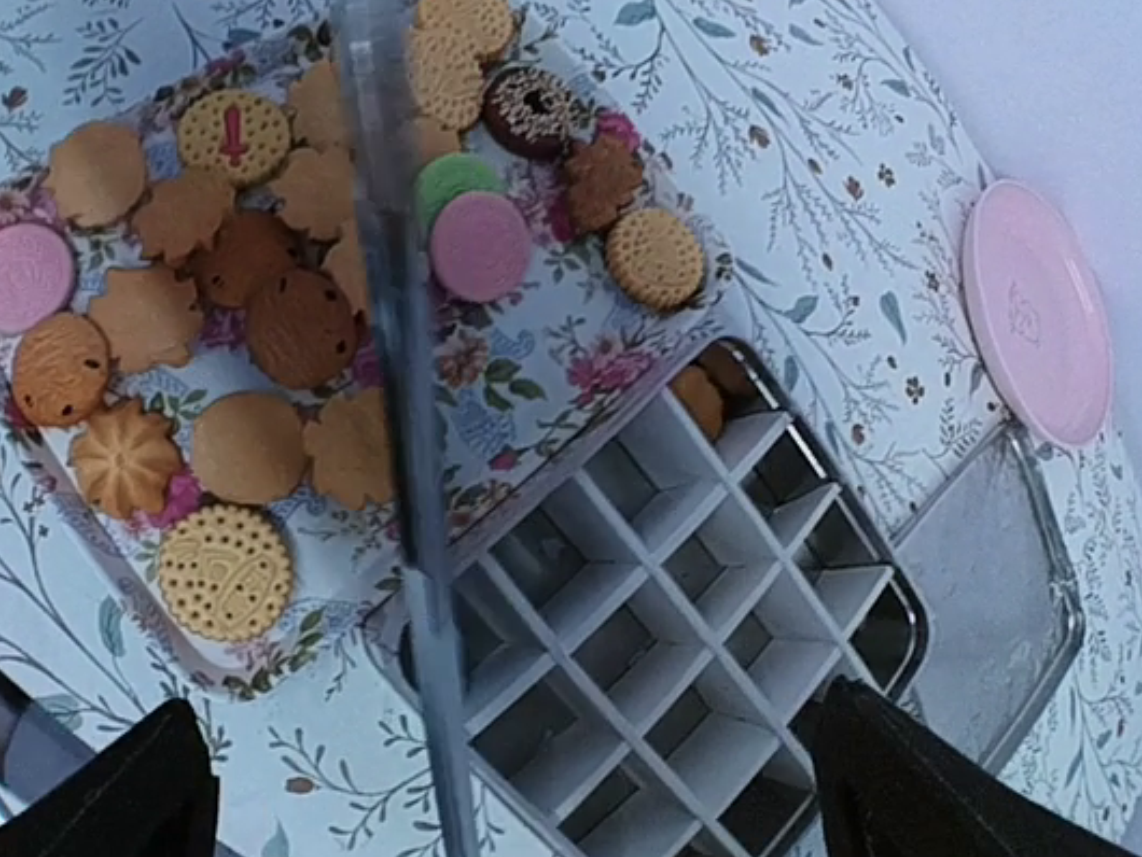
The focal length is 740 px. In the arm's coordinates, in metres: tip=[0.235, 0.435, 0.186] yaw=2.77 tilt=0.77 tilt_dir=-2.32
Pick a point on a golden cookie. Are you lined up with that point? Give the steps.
Golden cookie: at (248, 436)
Where the gripper would land if lowered vertically: (372, 649)
Gap right in the picture ≈ -0.039 m
Gap up in the picture ≈ 0.070 m
Picture right, in the arm's axes = (cos(yaw), sin(yaw)) = (cos(2.77), sin(2.77)) = (-0.932, 0.363)
Picture up, in the arm's axes = (-sin(yaw), cos(yaw)) = (-0.363, -0.932)
Move = gap right · picture right + gap up · picture up = -0.039 · (-0.932, 0.363) + 0.070 · (-0.363, -0.932) = (0.011, -0.079) m
Goal = tip + move = (0.235, 0.435) + (0.011, -0.079) = (0.246, 0.356) m
Length of the move = √(0.011² + (-0.079)²) = 0.080 m
Lined up (within 0.02 m)? 0.080 ≥ 0.02, so no
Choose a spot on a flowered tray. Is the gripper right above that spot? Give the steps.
Flowered tray: at (544, 362)
Where the gripper would land if lowered vertically: (372, 649)
Gap right in the picture ≈ 0.077 m
Gap up in the picture ≈ 0.107 m
Picture right, in the arm's axes = (cos(yaw), sin(yaw)) = (cos(2.77), sin(2.77)) = (-0.932, 0.363)
Picture up, in the arm's axes = (-sin(yaw), cos(yaw)) = (-0.363, -0.932)
Move = gap right · picture right + gap up · picture up = 0.077 · (-0.932, 0.363) + 0.107 · (-0.363, -0.932) = (-0.111, -0.072) m
Goal = tip + move = (0.235, 0.435) + (-0.111, -0.072) = (0.124, 0.363) m
Length of the move = √((-0.111)² + (-0.072)²) = 0.132 m
Lined up (within 0.02 m)? 0.132 ≥ 0.02, so no
